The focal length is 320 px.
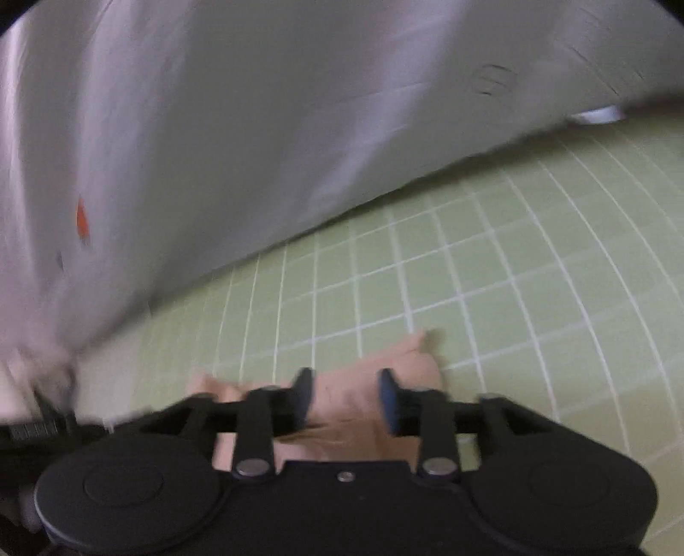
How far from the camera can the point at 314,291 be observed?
0.936ft

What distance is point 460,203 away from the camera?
0.871 ft

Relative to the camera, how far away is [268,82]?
19.6cm

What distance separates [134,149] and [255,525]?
303 millimetres

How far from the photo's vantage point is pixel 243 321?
308mm

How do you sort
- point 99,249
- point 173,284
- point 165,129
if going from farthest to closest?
1. point 173,284
2. point 99,249
3. point 165,129

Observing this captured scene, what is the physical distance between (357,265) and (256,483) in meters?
0.238

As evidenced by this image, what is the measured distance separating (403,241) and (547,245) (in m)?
0.121

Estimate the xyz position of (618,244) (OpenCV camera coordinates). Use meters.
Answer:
(0.203, -0.040, 0.176)

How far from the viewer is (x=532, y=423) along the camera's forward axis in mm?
70

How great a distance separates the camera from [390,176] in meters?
0.274

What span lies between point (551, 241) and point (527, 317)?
0.069 metres

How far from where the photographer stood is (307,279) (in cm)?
29.7

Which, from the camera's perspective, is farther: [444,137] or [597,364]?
[444,137]

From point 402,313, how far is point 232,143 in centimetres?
19.8

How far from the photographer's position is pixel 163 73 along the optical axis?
0.169m

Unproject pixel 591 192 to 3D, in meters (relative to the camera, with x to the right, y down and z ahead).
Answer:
(0.209, -0.091, 0.207)

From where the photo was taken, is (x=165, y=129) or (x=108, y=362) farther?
(x=108, y=362)

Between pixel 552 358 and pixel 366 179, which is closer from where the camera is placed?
pixel 552 358

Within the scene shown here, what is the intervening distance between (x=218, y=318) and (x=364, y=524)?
1.060 ft

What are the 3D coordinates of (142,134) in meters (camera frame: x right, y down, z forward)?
(-0.179, -0.140, 0.207)

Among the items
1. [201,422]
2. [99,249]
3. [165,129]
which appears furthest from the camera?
[99,249]

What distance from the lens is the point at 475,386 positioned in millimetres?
181
